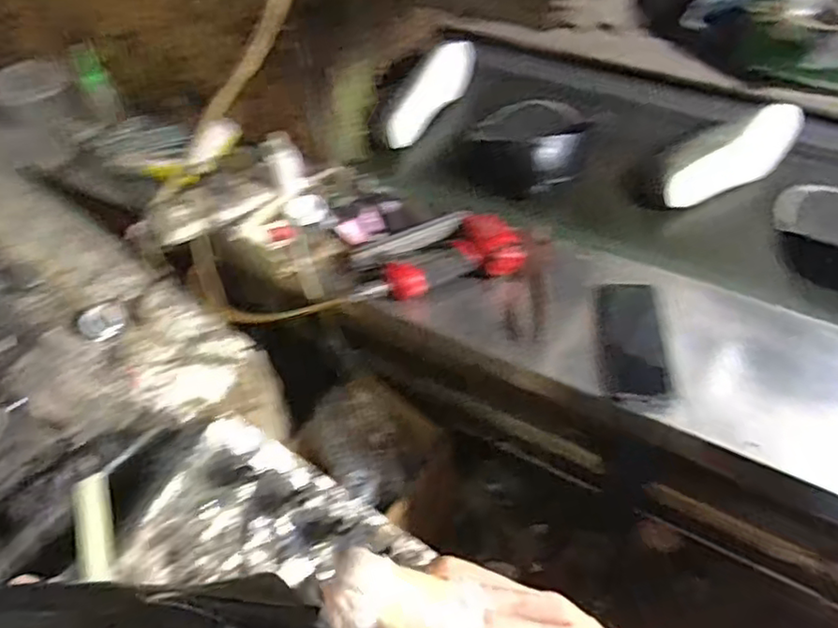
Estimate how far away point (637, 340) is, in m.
0.805
